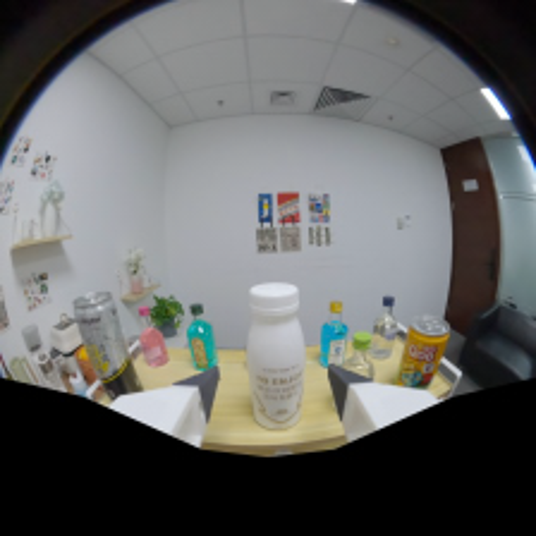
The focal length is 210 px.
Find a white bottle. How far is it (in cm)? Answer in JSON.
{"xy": [273, 355], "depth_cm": 15.3}
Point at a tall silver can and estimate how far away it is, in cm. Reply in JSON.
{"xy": [101, 336], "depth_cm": 14.9}
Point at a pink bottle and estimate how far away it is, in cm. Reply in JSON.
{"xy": [154, 345], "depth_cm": 27.2}
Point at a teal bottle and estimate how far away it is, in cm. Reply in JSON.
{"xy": [202, 338], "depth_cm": 26.7}
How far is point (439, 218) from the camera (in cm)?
193.3
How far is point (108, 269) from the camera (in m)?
1.06
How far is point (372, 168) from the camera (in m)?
1.85
